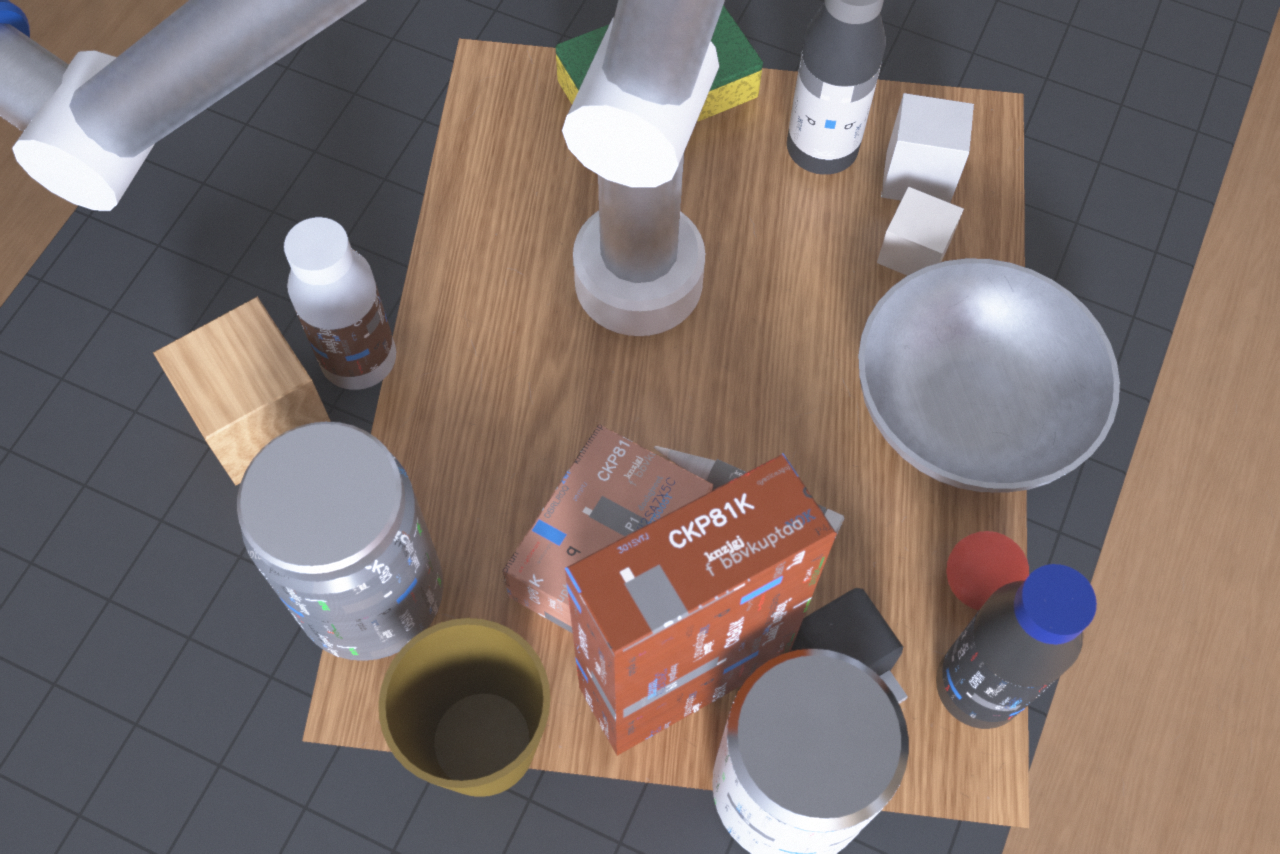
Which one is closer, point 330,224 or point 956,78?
point 330,224

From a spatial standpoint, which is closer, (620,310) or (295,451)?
(295,451)

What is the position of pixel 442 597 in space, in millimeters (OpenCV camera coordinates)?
(-100, 86, 684)

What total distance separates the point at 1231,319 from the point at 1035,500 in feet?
4.280

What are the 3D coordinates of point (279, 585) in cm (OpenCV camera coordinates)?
(-15.3, 6.7, 57.4)

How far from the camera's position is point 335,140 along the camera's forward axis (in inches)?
31.71

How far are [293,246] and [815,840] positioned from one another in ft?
1.177

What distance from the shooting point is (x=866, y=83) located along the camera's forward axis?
730 millimetres

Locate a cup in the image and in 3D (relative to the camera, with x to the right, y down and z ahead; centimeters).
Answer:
[465,706], at (-8.5, 13.6, 65.6)

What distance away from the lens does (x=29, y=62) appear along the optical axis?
68.2 centimetres

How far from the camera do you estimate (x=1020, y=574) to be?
655 millimetres

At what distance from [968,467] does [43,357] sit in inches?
19.85

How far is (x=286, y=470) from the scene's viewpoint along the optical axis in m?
0.572

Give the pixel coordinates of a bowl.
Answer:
(988, 375)

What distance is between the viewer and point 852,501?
2.324 ft

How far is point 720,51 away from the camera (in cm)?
79.7

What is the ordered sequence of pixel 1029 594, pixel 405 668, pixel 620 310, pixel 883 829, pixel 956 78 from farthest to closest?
pixel 956 78 > pixel 620 310 > pixel 883 829 > pixel 405 668 > pixel 1029 594

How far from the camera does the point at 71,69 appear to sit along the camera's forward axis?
0.684 meters

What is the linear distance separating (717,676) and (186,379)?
0.982ft
